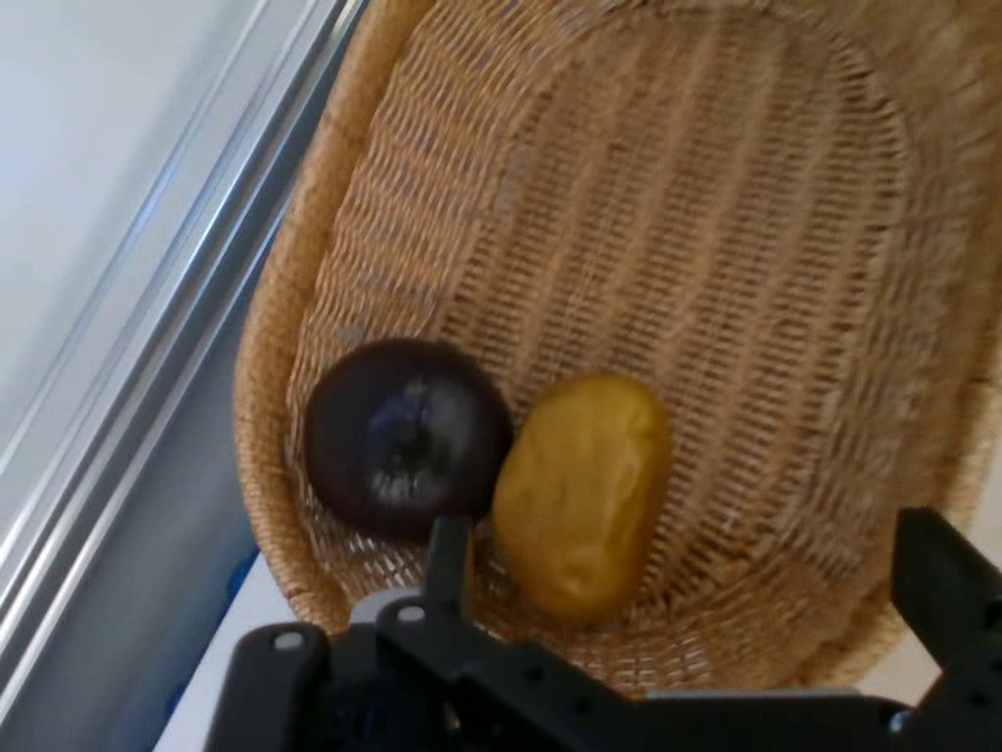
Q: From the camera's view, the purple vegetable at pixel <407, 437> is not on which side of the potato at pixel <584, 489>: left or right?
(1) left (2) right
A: 2
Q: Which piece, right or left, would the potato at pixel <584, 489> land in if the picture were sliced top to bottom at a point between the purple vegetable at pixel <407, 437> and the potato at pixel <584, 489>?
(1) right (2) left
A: 1
